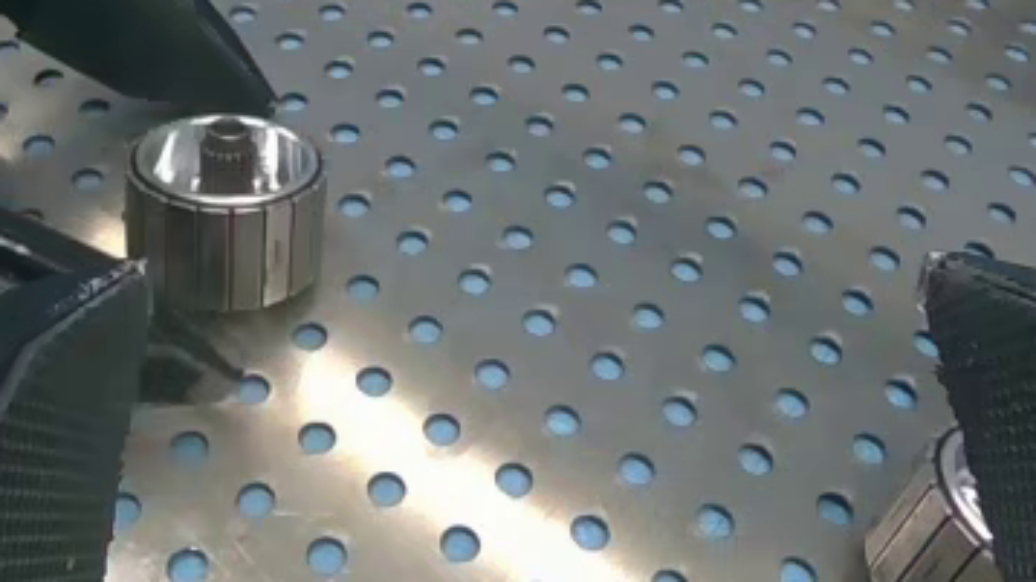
The direction the dark central hub must move sideways to be horizontally centred in the image is right.
To be horizontally centred in the photo, the ribbed silver metal roller would need to move right.
